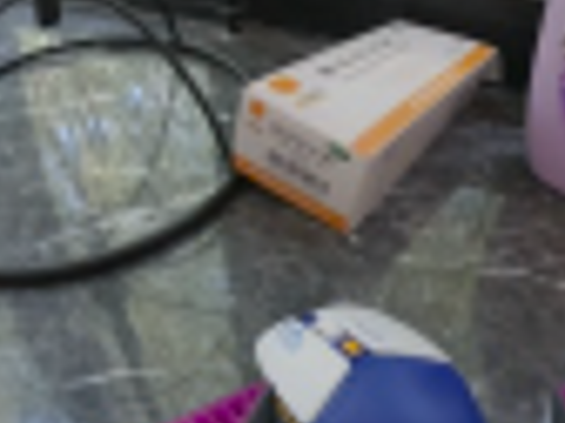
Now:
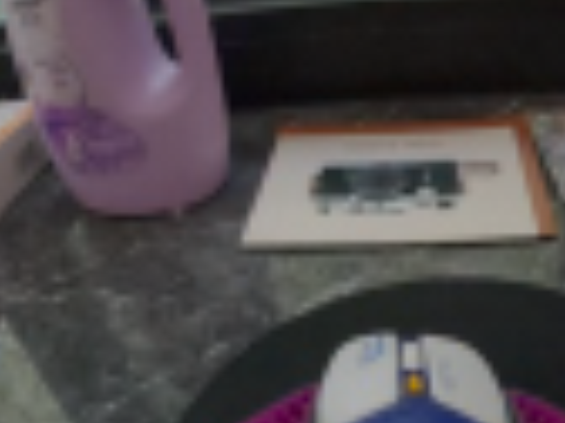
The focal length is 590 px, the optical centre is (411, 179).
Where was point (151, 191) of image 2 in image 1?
out of view
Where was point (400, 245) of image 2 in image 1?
out of view
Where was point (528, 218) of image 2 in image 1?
out of view
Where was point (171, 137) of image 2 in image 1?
out of view
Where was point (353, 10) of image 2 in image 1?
out of view
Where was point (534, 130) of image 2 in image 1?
out of view
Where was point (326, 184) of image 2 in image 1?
out of view
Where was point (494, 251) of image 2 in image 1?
out of view
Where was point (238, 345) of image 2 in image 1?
out of view
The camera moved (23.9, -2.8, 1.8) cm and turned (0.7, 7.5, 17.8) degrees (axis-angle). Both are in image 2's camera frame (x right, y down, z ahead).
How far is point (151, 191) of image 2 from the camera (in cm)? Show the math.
Same point in image 1: out of view, so can't triangulate
Depth ≈ 31.1 cm
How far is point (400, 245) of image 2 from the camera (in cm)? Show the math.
Same point in image 1: out of view, so can't triangulate
Depth ≈ 29.3 cm
